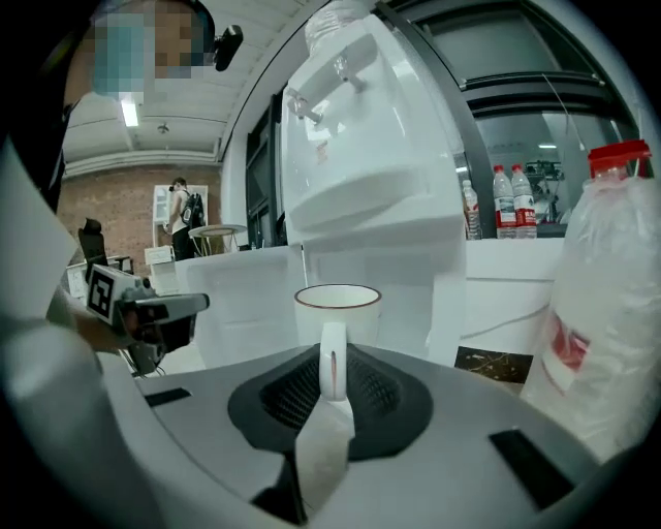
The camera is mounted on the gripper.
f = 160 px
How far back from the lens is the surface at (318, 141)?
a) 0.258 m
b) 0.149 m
a) 0.258 m
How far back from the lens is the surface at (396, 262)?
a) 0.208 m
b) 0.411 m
a) 0.208 m
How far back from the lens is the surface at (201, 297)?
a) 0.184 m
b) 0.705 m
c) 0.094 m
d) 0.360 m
a) 0.184 m
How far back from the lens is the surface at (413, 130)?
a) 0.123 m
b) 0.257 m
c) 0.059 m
a) 0.123 m
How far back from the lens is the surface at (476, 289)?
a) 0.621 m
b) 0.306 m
b) 0.306 m
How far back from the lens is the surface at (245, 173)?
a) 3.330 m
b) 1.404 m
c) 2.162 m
c) 2.162 m
